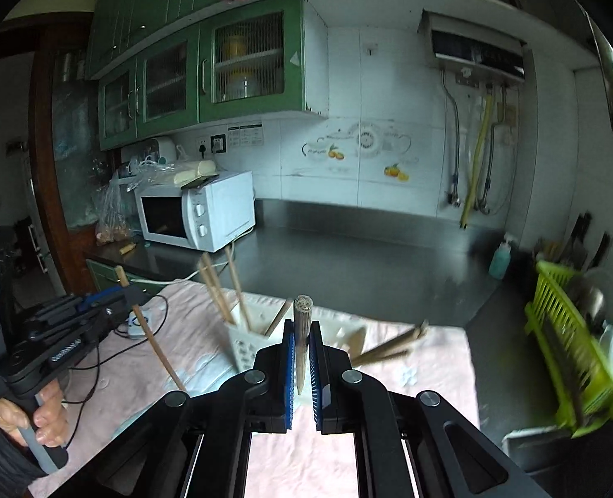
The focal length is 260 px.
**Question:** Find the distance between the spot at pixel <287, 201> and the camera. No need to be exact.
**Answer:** Somewhere near 109 cm.

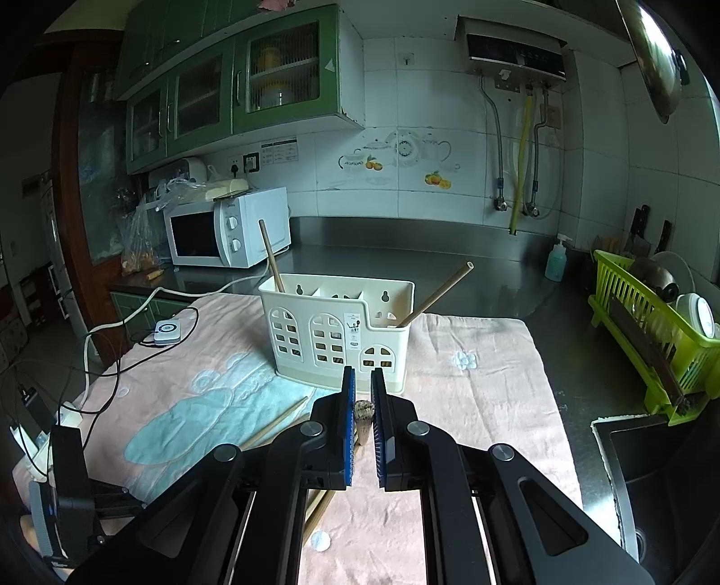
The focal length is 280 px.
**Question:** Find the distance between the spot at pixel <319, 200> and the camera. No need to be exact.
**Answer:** Somewhere near 106 cm.

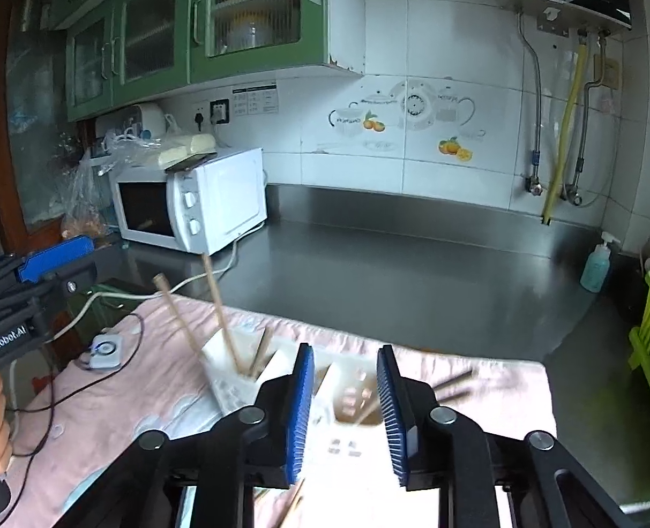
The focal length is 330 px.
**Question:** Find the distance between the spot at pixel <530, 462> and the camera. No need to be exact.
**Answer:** Somewhere near 5 cm.

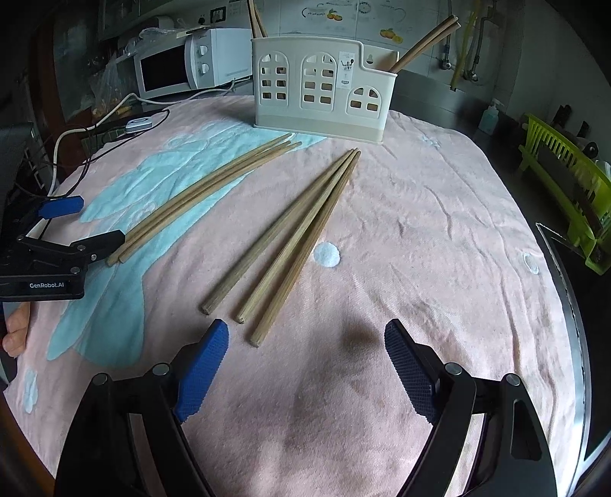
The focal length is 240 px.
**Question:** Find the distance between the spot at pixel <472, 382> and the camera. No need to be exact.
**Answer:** Somewhere near 6 cm.

